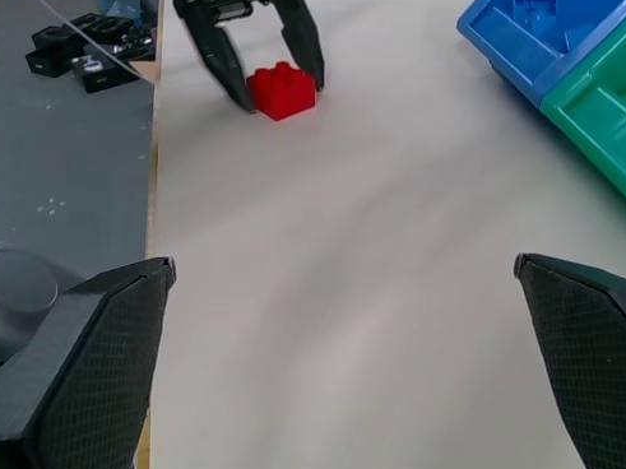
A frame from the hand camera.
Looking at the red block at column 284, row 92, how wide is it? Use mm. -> 39 mm
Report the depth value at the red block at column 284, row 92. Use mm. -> 305 mm
